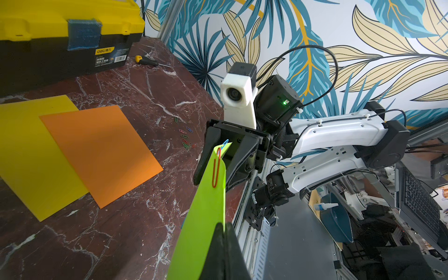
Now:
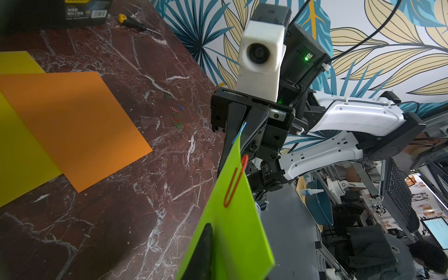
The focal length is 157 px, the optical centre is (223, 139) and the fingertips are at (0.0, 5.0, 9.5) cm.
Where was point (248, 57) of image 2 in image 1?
[227, 96]
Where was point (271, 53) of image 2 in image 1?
[242, 94]
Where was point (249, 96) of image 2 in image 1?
[233, 125]
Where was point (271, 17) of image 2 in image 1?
[241, 71]
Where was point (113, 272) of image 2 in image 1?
out of view
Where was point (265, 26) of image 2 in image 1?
[236, 77]
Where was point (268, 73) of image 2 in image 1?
[242, 107]
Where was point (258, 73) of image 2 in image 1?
[235, 107]
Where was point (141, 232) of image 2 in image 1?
[152, 245]
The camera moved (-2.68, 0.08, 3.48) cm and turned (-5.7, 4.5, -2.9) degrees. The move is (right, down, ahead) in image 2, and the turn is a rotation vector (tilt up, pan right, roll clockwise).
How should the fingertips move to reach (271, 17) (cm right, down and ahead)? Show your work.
In image 1: (241, 71)
Lens distortion: small
Corrected for the turn = (241, 71) rotated by (5.7, -4.5, 2.9) degrees = (233, 53)
Disparity in x = 233 - 271 = -38 px
Pixels from centre = 233 - 223 = 10 px
Depth = (focal length × move right - pixels from centre × move ahead) / disparity = (157 × (-2.68) - 10 × 3.48) / (-38) = (-420.76 - 34.8) / (-38) = -455.56 / (-38) = 12.0 cm
Right of the camera ≈ 3.6 cm
Down from the camera ≈ -8.8 cm
From the fingertips = (right, down, depth) - fingertips = (3.6, -8.8, 12.0) - (0.0, 5.0, 9.5) = (3.6, -13.8, 2.5) cm
Between the fingers? no
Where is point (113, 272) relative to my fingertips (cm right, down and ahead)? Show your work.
In image 1: out of view, so can't triangulate
Depth ≈ 24.1 cm
Right of the camera ≈ -17.0 cm
Down from the camera ≈ 19.2 cm
From the fingertips = (right, down, depth) - fingertips = (-17.0, 19.2, 24.1) - (0.0, 5.0, 9.5) = (-17.0, 14.2, 14.6) cm
Between the fingers? no
